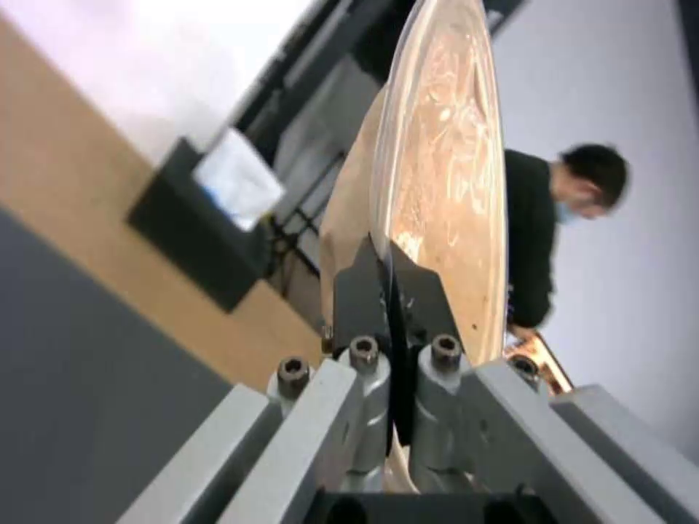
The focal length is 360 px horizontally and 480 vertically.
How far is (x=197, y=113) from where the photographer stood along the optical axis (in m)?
0.63

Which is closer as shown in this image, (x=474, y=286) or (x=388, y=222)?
(x=388, y=222)

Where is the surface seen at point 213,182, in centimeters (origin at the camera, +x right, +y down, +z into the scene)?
(-22.0, -9.9, 57.5)

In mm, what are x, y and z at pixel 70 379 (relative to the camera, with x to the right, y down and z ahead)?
(-272, 86, 340)

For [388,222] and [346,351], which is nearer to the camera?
[346,351]

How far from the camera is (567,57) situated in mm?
2606

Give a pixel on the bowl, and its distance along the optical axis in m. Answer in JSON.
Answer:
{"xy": [452, 167], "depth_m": 0.200}

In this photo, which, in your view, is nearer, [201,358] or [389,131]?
[389,131]

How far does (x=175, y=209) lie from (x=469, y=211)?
1.504 feet

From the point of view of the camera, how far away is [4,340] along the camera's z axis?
314 millimetres

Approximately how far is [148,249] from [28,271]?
160 millimetres

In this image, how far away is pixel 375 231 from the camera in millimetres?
142

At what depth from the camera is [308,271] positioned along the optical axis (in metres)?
2.96

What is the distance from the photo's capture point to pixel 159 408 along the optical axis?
0.40 m

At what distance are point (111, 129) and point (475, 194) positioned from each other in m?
0.61

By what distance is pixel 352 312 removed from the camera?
4.38 inches

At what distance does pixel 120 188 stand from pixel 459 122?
20.35 inches

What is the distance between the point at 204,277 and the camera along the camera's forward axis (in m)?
0.57
